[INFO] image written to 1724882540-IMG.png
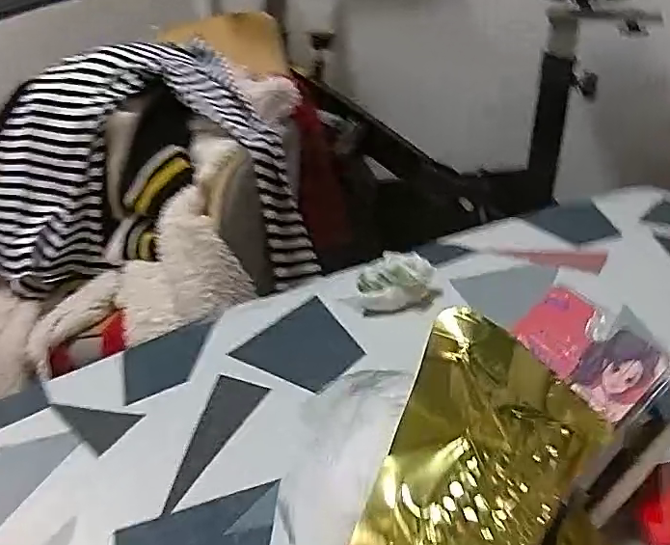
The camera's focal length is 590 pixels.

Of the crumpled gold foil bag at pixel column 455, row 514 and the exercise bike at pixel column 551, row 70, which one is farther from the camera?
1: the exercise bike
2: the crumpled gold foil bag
1
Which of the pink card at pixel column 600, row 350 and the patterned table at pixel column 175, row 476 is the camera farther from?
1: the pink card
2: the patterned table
2
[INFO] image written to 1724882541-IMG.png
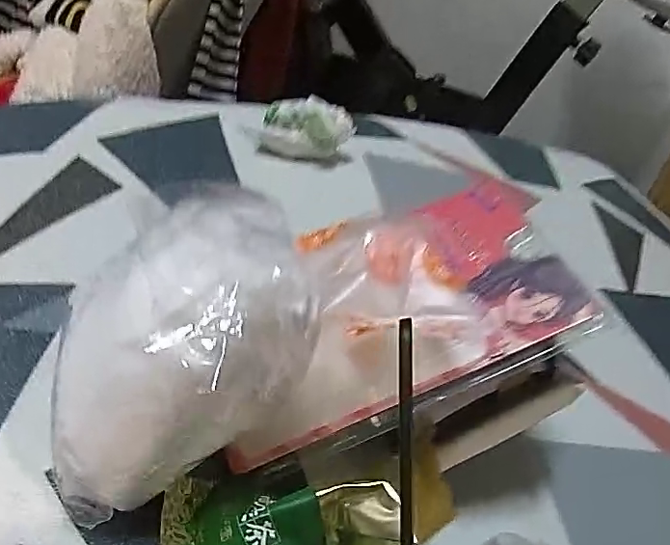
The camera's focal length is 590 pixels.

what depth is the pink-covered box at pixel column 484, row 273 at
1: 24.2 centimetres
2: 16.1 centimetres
1
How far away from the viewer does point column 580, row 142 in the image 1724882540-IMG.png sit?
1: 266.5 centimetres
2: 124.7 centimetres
2
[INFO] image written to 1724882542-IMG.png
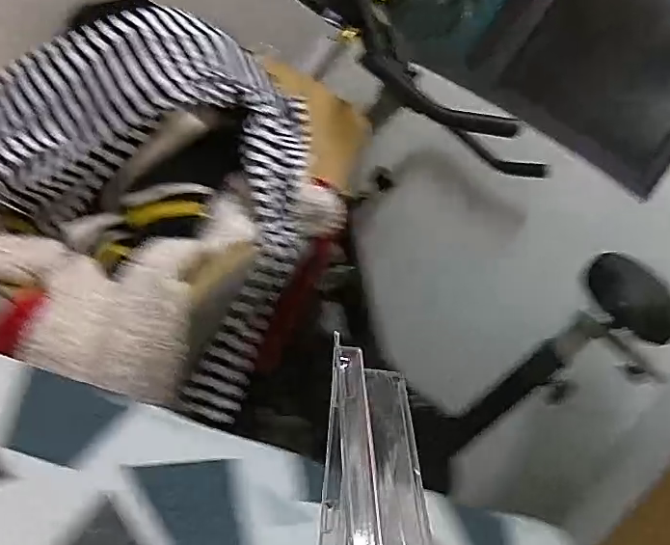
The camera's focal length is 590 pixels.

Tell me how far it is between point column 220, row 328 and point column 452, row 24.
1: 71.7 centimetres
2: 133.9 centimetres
2
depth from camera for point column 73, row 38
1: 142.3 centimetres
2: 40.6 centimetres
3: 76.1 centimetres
3
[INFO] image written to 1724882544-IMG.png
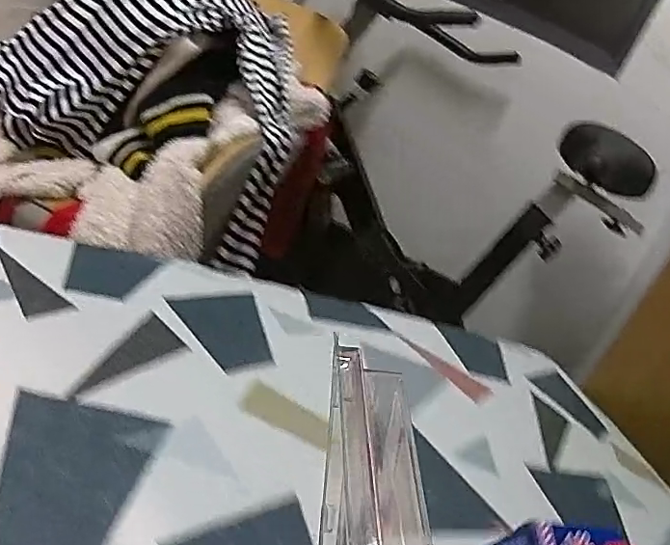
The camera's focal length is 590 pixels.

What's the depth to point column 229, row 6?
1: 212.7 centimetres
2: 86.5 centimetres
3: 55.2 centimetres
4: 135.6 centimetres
2
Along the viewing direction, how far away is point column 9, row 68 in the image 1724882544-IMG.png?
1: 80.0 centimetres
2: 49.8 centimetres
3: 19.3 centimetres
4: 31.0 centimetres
1
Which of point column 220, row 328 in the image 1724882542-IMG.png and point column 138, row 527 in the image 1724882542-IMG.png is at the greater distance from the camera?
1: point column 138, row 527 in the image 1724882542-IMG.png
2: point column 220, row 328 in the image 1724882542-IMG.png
2
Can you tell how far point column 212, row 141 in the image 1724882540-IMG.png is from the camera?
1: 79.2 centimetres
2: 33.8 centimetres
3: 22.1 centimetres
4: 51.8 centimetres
1
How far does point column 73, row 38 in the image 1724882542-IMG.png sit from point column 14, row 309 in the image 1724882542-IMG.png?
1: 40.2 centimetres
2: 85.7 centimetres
1
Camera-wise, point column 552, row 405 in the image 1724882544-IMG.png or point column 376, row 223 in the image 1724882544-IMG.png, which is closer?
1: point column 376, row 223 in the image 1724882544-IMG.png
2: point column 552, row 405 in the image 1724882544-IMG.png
2
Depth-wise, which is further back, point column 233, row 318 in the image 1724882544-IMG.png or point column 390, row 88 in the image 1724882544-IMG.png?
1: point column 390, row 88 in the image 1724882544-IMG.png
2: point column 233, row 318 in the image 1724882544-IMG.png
1
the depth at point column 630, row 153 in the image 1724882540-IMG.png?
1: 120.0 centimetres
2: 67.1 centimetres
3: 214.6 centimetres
1
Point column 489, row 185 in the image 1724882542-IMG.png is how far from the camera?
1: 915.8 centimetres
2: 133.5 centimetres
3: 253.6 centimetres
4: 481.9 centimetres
2
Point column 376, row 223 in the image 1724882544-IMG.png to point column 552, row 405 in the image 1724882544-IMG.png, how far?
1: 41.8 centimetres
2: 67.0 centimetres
2
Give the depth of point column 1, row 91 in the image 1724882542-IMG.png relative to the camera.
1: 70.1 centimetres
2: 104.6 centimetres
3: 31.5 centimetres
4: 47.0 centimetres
1
